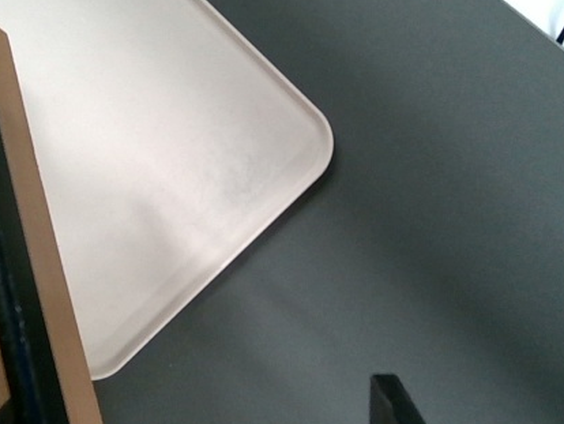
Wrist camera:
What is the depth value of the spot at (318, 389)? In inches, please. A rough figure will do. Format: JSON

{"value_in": 15}

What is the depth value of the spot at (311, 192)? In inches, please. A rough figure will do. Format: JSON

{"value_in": 16}

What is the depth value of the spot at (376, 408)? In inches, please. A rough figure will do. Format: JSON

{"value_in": 5}

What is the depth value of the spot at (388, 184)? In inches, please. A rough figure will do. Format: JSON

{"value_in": 15}

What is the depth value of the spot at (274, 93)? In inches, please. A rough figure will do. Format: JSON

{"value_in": 16}

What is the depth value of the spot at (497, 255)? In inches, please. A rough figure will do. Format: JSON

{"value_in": 15}

